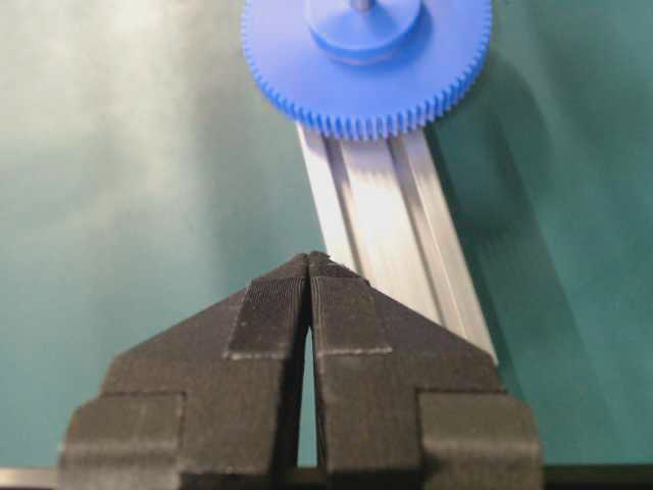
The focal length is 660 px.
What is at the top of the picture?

A blue plastic gear

Am I right that the gear located at [367, 61] is closer to the camera than the point at [110, 298], or not?

yep

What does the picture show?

Dark gripper fingers point toward a blue gear and a silver metal bar on a green surface.

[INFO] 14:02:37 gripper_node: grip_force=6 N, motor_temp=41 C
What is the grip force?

6 N

Compute the depth of the point at [403, 153] in camera coordinates. I need it in inches. Use a full sentence.

Relative to the camera, the point at [403, 153] sits at a depth of 12.5 inches.

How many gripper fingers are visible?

There are two gripper fingers visible.

Compute the depth of the point at [81, 238] in camera coordinates. I need it in inches. Use a full sentence.

The scene depth at the point at [81, 238] is 13.6 inches.

Camera distance of the point at [610, 39] in inches? Use a full sentence.

The point at [610, 39] is at a depth of 13.5 inches.

